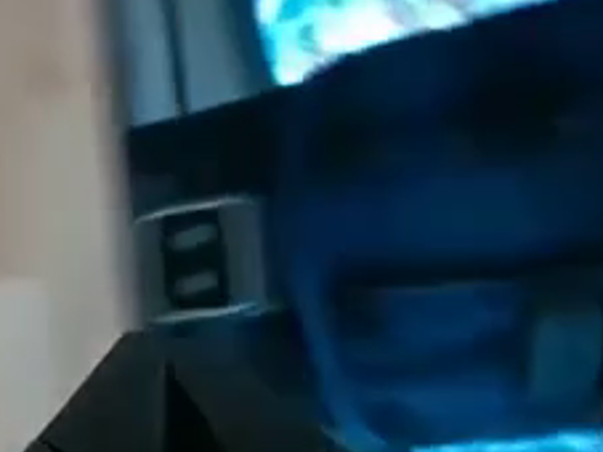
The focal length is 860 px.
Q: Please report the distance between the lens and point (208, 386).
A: 3.4 in
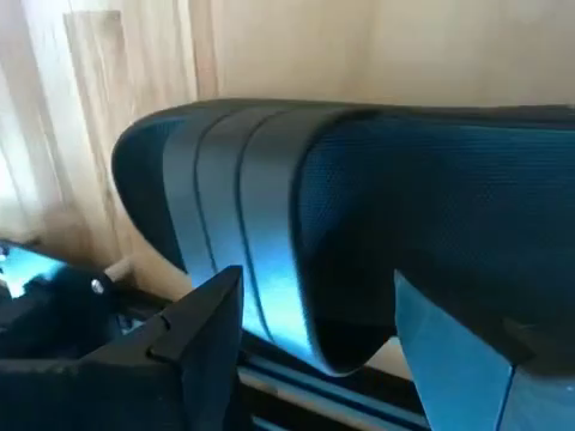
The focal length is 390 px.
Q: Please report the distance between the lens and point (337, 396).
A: 8.8 in
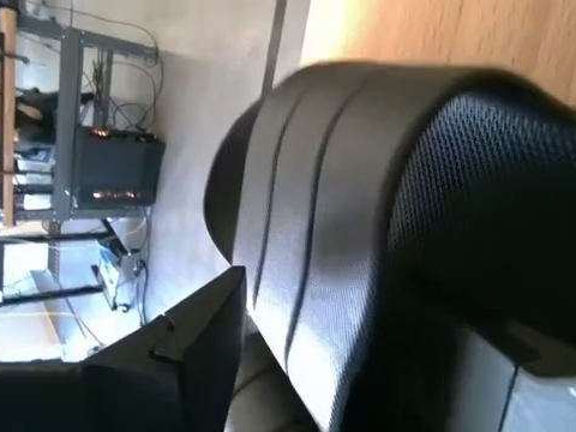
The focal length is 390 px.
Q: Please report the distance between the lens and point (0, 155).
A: 103.1 in
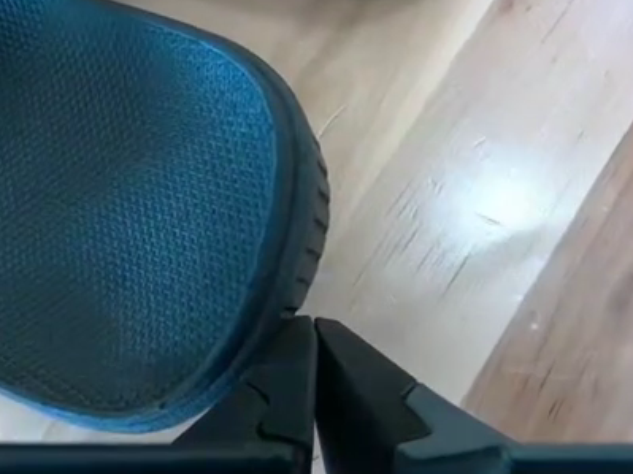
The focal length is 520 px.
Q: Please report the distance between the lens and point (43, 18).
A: 4.7 in
